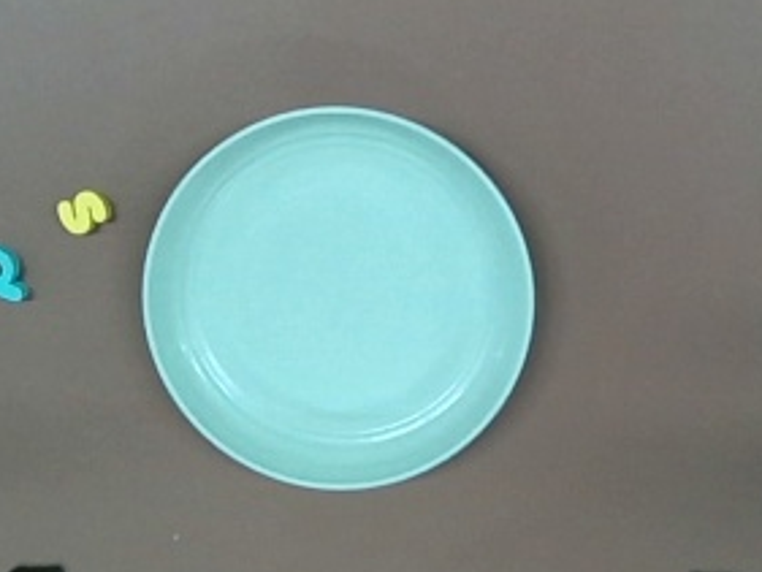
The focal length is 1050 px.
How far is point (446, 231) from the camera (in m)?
0.55
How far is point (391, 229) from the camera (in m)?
0.55
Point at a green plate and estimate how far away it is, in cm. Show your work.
Location: (343, 299)
Edge pixels: (142, 298), (535, 298)
Span in the image = 535 - 142 = 393 px
Real span: about 19.9 cm
Distance from the camera = focal length * real span / span in the image = 1050 * 19.9 / 393 = 53.2 cm
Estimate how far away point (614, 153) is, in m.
0.54
